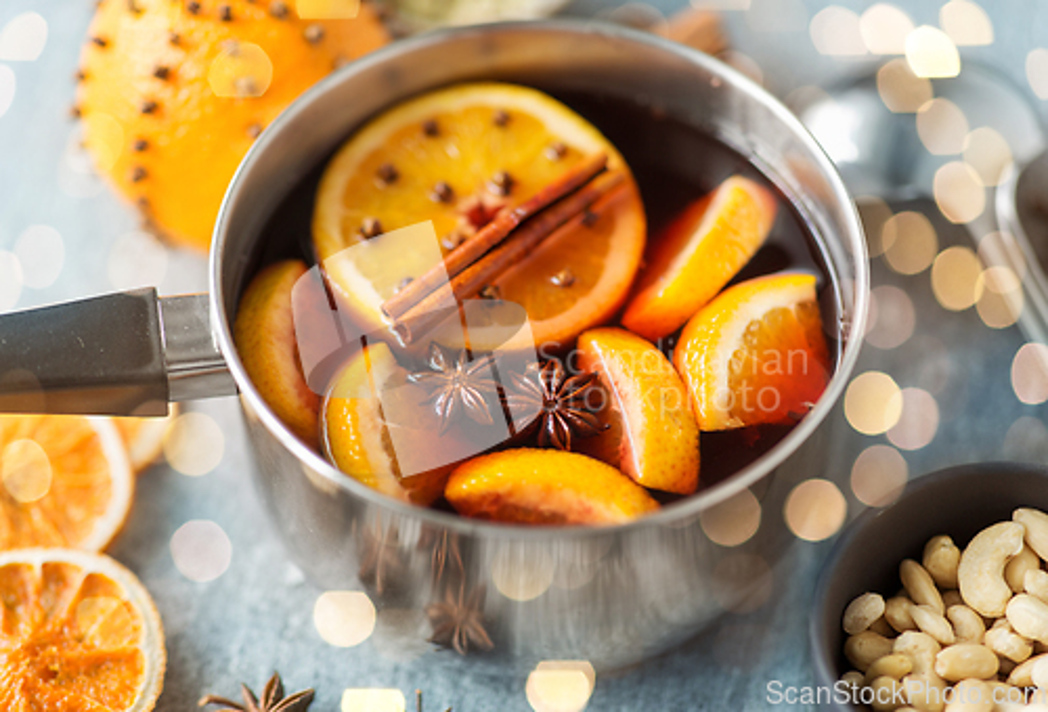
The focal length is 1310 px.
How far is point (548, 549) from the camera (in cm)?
26.9
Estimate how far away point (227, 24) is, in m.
0.361
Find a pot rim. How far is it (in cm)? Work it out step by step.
Location: (512, 528)
Opposite edges: (210, 283), (864, 290)
Apparent size = sqrt((864 - 210)^2 + (290 - 283)^2) = 654 px
Physical size: about 13.6 cm
Distance = focal length * physical size / apparent size = 1310 * 13.6 / 654 = 27.2 cm
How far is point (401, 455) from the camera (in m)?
0.301
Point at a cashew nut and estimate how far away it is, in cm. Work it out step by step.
Location: (990, 568)
Opposite edges: (977, 612), (1002, 522)
Apparent size = sqrt((1002 - 977)^2 + (612 - 522)^2) = 93 px
Physical size: about 2.3 cm
Distance = focal length * physical size / apparent size = 1310 * 2.3 / 93 = 32.4 cm
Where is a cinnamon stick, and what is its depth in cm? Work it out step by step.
Location: (491, 237)
Opposite edges: (384, 313), (606, 156)
Apparent size = sqrt((606 - 384)^2 + (313 - 156)^2) = 272 px
Physical size: about 6.9 cm
Distance = focal length * physical size / apparent size = 1310 * 6.9 / 272 = 33.2 cm
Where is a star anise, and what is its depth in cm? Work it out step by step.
Location: (554, 403)
Opposite edges: (510, 373), (598, 434)
Apparent size = sqrt((598 - 510)^2 + (434 - 373)^2) = 107 px
Physical size: about 2.6 cm
Distance = focal length * physical size / apparent size = 1310 * 2.6 / 107 = 31.8 cm
